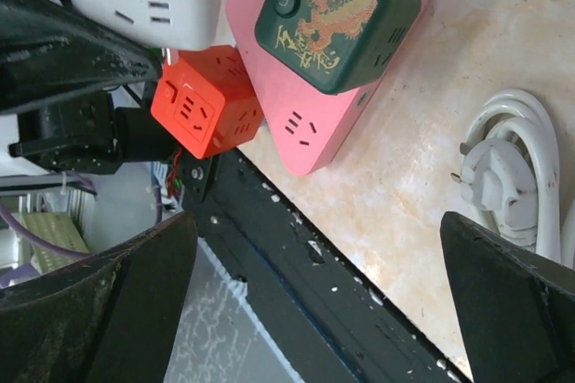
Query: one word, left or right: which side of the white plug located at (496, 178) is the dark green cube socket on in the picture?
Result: left
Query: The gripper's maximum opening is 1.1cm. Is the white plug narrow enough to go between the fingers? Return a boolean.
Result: false
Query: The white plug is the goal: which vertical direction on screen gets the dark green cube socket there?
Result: down
